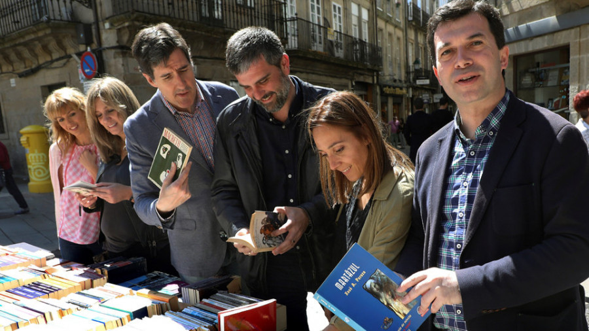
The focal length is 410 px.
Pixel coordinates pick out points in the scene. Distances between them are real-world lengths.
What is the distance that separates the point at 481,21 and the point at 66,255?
125 inches

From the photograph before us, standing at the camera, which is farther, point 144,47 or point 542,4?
point 542,4

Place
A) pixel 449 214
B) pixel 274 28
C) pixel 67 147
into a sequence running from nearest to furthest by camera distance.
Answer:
pixel 449 214 → pixel 67 147 → pixel 274 28

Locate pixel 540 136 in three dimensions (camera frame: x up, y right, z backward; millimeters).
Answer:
(86, 725, -1204)

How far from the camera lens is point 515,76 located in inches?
322

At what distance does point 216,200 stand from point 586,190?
5.34ft

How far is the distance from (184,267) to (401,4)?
27080mm

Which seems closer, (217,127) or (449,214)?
(449,214)

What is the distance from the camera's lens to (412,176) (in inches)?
68.8

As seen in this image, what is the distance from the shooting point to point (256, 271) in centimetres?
217

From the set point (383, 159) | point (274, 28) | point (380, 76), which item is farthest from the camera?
point (380, 76)

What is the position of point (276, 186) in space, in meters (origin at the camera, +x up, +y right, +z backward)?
(-0.11, -0.10, -2.18)

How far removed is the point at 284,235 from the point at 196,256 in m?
0.70

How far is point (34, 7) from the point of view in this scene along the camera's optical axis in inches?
431

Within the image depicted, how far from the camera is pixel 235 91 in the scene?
2.74 metres

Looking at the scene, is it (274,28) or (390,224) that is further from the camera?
(274,28)

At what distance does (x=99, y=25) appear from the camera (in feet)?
33.3

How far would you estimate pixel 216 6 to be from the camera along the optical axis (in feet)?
40.0

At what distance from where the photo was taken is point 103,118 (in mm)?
2807

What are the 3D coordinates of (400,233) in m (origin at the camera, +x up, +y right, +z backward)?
(-0.27, 0.42, -1.62)

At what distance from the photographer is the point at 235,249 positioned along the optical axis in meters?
2.51

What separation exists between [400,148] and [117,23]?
14.9 meters

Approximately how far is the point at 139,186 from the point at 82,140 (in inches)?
45.1
